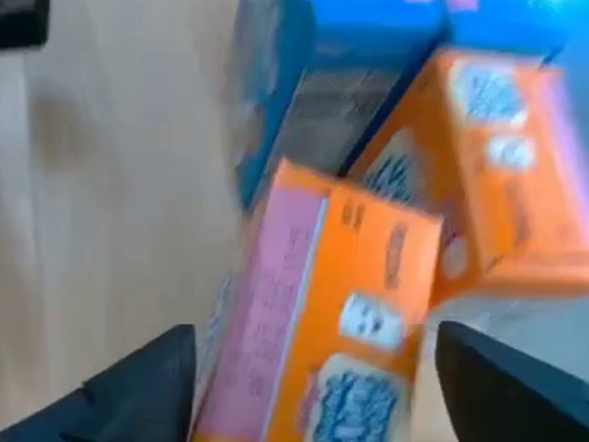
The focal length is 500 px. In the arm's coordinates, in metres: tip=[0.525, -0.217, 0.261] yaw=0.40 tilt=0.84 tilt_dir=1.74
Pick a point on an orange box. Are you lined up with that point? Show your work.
Orange box: pixel (299, 439)
Going straight down, the gripper lands at: (324, 339)
Offset right in the image ≈ -0.010 m
Offset up in the image ≈ -0.022 m
Image right, in the arm's axes = (cos(yaw), sin(yaw)) = (cos(0.40), sin(0.40)) = (0.921, 0.389)
Image up, in the arm's axes = (-sin(yaw), cos(yaw)) = (-0.389, 0.921)
Move = offset right × image right + offset up × image up = -0.010 × (0.921, 0.389) + (-0.022) × (-0.389, 0.921) = (-0.001, -0.024) m
Target = tip + move = (0.525, -0.217) + (-0.001, -0.024) = (0.524, -0.241) m
Distance to move = √((-0.001)² + (-0.024)²) = 0.024 m
Lined up (within 0.02 m)? 0.024 ≥ 0.02, so no
